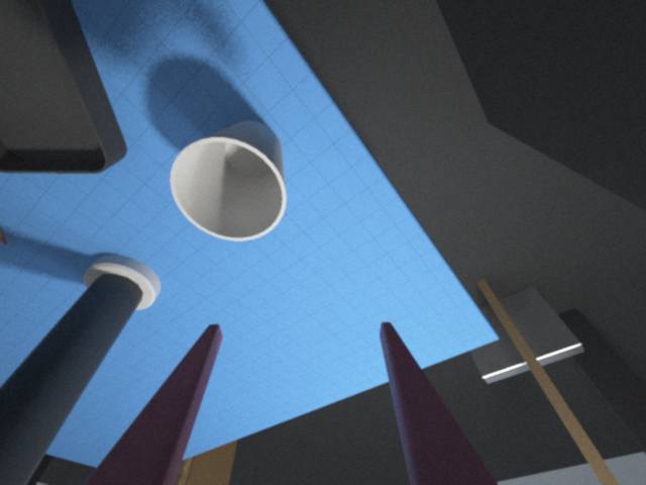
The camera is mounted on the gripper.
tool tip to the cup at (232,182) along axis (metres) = 0.192
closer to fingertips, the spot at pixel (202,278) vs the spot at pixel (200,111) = spot at pixel (200,111)
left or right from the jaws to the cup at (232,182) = left
